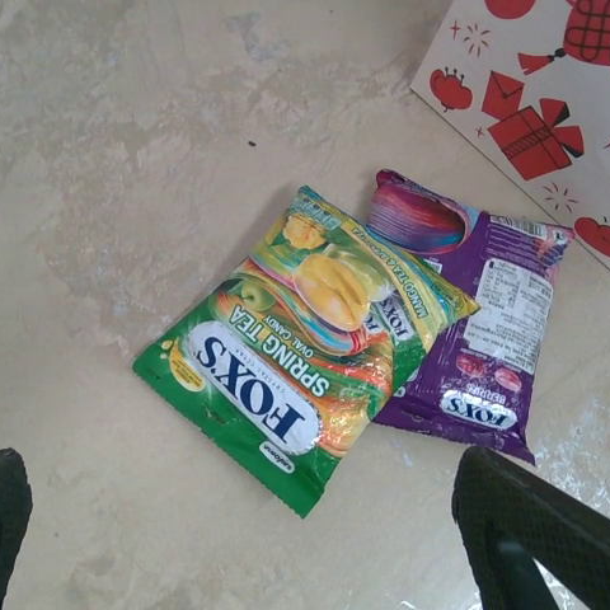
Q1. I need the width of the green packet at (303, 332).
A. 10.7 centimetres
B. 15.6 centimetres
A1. B

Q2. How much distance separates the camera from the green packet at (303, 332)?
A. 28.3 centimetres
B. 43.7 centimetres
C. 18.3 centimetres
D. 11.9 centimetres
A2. A

